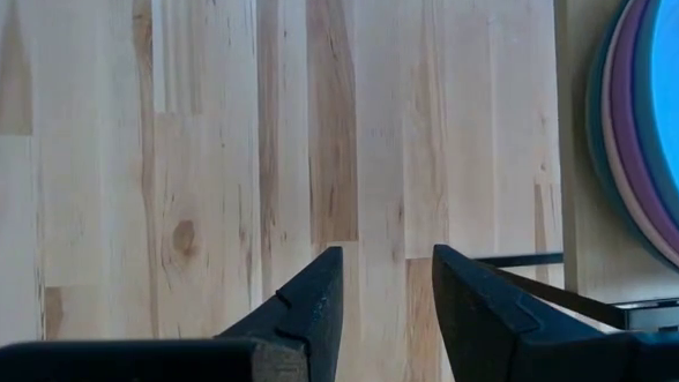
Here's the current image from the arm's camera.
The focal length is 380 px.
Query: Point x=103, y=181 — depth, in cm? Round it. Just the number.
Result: 32
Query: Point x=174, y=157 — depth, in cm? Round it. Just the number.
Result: 33
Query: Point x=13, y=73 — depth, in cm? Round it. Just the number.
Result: 32
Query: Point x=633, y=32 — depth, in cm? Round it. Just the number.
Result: 17
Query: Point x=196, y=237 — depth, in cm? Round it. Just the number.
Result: 33
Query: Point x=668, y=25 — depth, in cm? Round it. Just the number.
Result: 17
